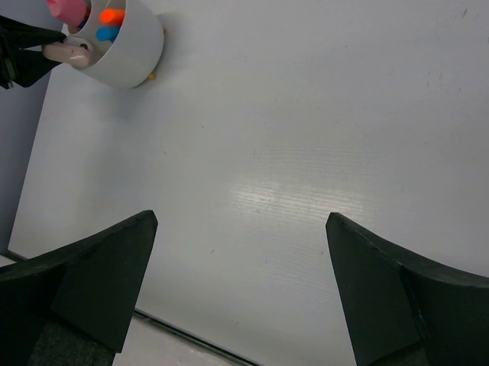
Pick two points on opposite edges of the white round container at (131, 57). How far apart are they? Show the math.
Actual size ≈ 13.4 cm
Edges: (106, 83), (154, 14)
Size in the image = √((154 − 106)² + (83 − 14)²) = 84 px
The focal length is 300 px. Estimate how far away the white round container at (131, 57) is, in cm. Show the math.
Distance from the camera = focal length × actual size ÷ size in the image = 300 × 13.4 ÷ 84 = 47.9 cm
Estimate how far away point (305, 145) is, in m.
0.356
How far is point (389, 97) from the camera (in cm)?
31.8
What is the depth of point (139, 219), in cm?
13.3
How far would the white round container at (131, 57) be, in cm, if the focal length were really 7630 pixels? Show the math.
Distance from the camera = focal length × actual size ÷ size in the image = 7630 × 13.4 ÷ 84 = 1217.2 cm
